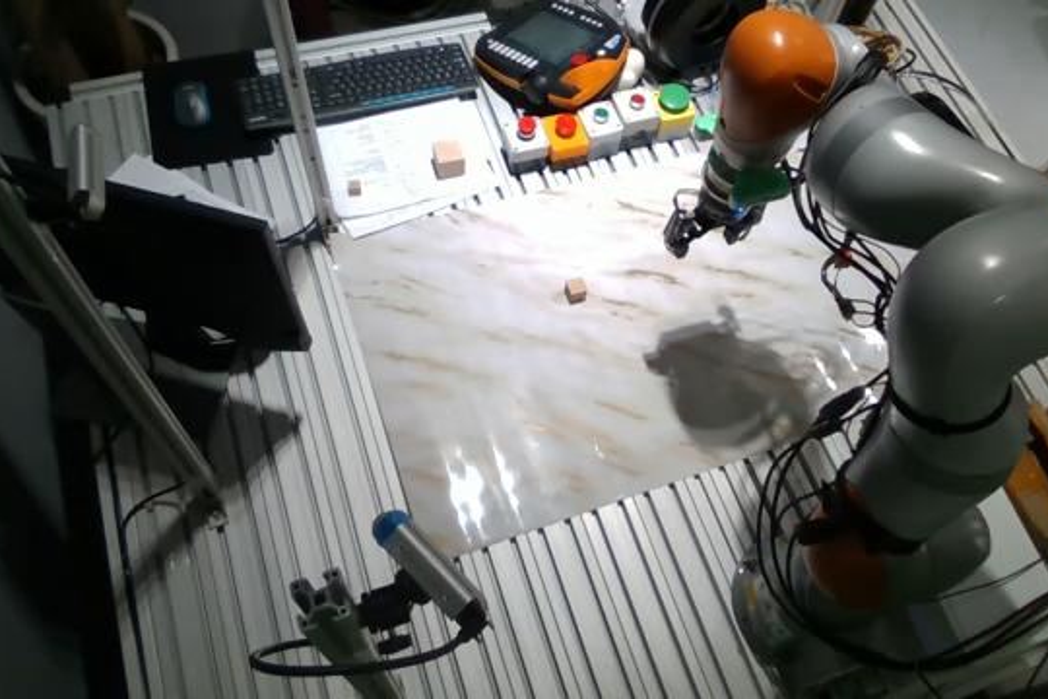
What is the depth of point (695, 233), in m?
1.27
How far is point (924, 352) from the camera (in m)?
0.74
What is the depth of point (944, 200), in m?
0.81
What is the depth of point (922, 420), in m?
0.82
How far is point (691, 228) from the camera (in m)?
1.27
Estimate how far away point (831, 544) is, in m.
0.95
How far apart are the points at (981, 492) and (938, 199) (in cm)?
28.8
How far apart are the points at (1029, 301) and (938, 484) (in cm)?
23.5
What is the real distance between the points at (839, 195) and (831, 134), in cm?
6.1
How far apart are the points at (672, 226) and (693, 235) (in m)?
0.04
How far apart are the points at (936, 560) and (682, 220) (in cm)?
55.0
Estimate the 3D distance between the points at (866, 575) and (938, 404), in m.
0.25
